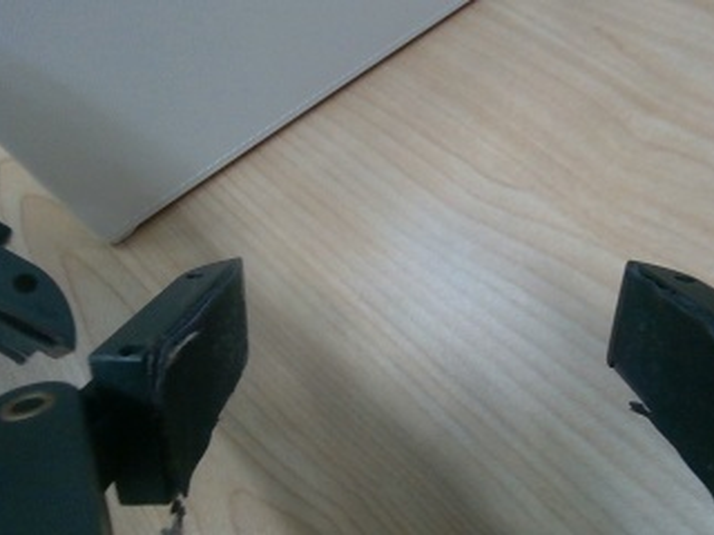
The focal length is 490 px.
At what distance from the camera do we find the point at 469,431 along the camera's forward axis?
0.129 metres

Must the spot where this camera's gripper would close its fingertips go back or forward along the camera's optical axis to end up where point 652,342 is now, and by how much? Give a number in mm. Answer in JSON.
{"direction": "back", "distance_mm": 34}

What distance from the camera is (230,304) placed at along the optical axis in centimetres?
8.2

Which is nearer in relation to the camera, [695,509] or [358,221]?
[695,509]

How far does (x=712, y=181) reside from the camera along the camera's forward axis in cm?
15.9

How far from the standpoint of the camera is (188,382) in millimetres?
67

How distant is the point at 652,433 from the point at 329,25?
6.67 inches

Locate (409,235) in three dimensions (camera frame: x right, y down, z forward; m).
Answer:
(0.018, -0.011, 0.164)

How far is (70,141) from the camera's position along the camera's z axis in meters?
0.144

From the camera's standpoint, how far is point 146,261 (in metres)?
0.171

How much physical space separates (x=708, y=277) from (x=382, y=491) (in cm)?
11.6

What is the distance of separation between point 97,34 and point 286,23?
0.062 meters

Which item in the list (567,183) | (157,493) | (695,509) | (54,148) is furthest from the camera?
(567,183)

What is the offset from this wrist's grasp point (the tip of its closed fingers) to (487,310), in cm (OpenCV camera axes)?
(2.6, 0.5, 3.4)

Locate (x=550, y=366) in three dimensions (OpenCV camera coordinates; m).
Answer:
(0.055, 0.028, 0.135)

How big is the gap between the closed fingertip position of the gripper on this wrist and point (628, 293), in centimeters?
4.4

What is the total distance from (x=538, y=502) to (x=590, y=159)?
0.118 meters

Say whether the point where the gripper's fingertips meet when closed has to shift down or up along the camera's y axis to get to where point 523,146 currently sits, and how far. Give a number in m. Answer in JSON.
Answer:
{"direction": "up", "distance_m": 0.054}

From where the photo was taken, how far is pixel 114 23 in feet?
0.432

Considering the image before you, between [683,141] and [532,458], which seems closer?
[532,458]

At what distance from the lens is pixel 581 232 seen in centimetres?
15.6

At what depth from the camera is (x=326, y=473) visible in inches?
5.05

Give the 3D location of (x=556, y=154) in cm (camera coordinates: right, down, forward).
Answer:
(7.3, -4.1, 17.4)

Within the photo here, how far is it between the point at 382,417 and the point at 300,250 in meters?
0.063

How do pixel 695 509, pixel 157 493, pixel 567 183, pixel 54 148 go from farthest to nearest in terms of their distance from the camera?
1. pixel 567 183
2. pixel 54 148
3. pixel 695 509
4. pixel 157 493

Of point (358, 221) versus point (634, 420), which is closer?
point (634, 420)

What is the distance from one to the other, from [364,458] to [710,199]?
140 mm
